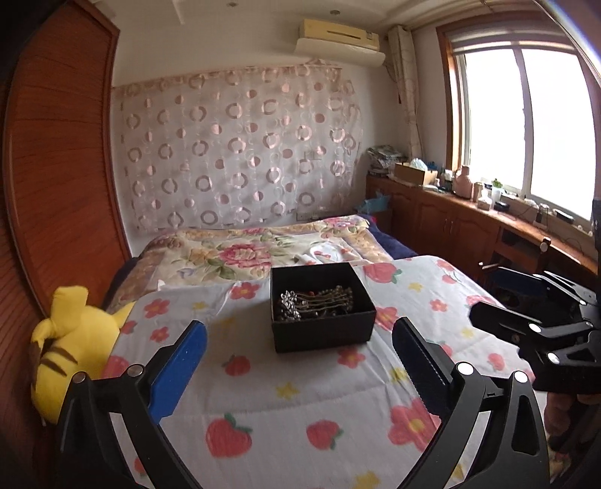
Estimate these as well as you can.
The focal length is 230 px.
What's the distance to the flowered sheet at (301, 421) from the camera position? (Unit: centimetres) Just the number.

19.2

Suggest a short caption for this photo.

Open black box on a strawberry-print cloth

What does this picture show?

It shows a bedroom where an open black box holding shiny metal items sits on a fruit-and-flower print cloth in front of a gripper.

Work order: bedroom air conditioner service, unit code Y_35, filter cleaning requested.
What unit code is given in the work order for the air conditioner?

The unit code given is Y_35.

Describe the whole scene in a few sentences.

A bedroom is seen from behind a black gripper, with a white cloth printed with strawberries and flowers in the foreground and an open black box of shiny metal items on it. Behind it is a bed with a floral cover, next to a wall hung with a circle-patterned curtain. A yellow plush toy sits by a brown wooden panel on the left, and a cluttered wooden counter runs under a bright window on the right.

